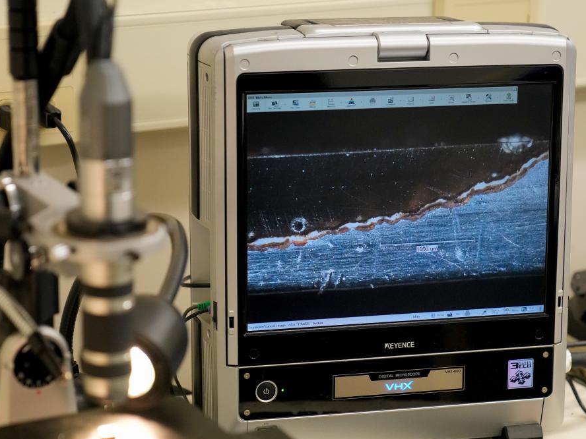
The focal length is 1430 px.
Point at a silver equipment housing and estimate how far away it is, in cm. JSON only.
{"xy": [225, 187], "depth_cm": 133.0}
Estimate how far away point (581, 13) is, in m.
1.78
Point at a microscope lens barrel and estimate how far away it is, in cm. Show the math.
Location: (105, 146)
Opposite edges: (103, 59), (107, 223)
Size in pixels = √((107 − 103)² + (223 − 59)²) = 164 px
Actual size ≈ 10.9 cm
Distance from the camera = focal length × actual size ÷ size in pixels = 1430 × 10.9 ÷ 164 = 95.0 cm
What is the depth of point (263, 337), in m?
1.37
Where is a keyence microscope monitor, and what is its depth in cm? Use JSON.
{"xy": [380, 227], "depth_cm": 136.9}
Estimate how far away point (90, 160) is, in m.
0.95
